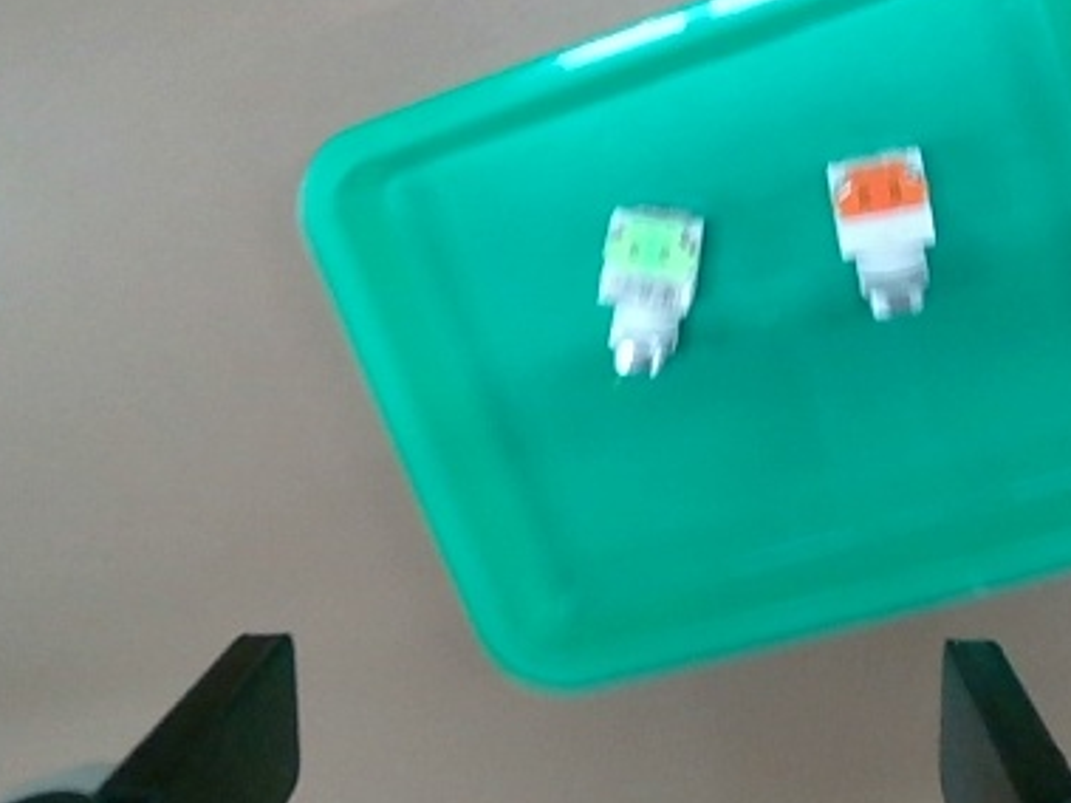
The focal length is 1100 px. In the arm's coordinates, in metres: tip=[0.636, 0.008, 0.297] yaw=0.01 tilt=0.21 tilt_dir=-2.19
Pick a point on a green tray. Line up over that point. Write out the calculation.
Green tray: at (1052, 411)
Spot straight below the gripper: (756, 215)
Offset right in the image ~ 0.124 m
Offset up in the image ~ -0.083 m
Image right, in the arm's axes = (cos(yaw), sin(yaw)) = (cos(0.01), sin(0.01)) = (1.000, 0.010)
Image up, in the arm's axes = (-sin(yaw), cos(yaw)) = (-0.010, 1.000)
Move = offset right * image right + offset up * image up = 0.124 * (1.000, 0.010) + (-0.083) * (-0.010, 1.000) = (0.125, -0.082) m
Target = tip + move = (0.636, 0.008) + (0.125, -0.082) = (0.761, -0.074) m
Length of the move = sqrt(0.125**2 + (-0.082)**2) = 0.149 m
Lined up to begin with (within 0.02 m)? 0.149 >= 0.02, so no
